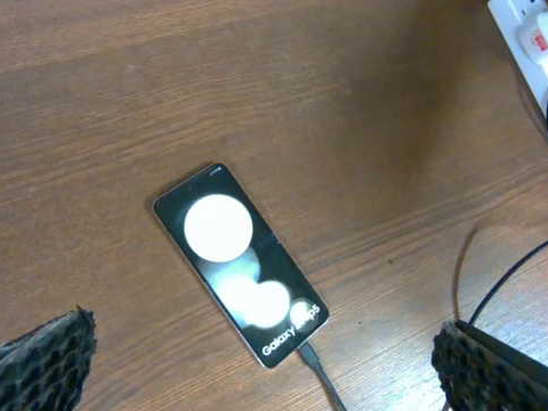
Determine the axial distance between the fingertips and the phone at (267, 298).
173 mm
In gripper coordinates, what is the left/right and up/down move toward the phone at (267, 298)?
left: 3 mm and down: 133 mm
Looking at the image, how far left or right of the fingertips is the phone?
left: 3 mm
